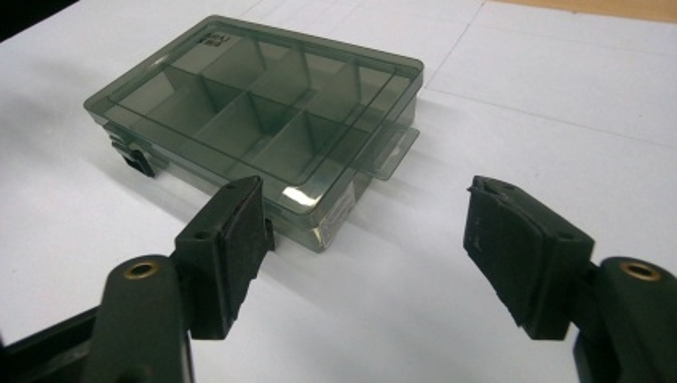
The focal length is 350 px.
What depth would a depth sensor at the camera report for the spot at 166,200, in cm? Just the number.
23.8
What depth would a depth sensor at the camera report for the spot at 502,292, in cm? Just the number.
8.6
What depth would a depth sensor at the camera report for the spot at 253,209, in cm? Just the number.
9.0
